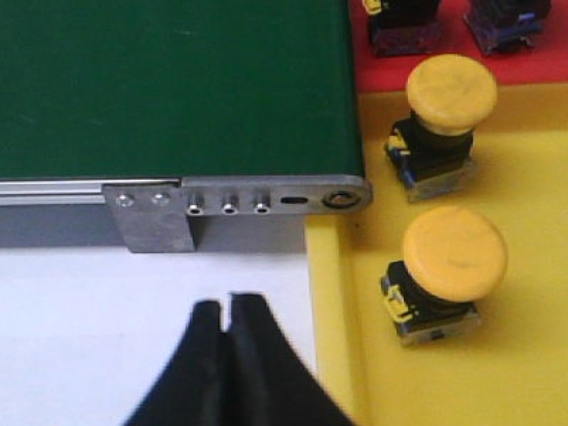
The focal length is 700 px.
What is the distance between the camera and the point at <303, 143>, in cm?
29.9 cm or so.
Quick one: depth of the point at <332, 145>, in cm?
Depth: 29.9 cm.
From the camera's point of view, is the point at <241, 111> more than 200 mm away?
yes
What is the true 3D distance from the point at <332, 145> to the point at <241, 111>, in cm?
I'd say 4.3 cm.
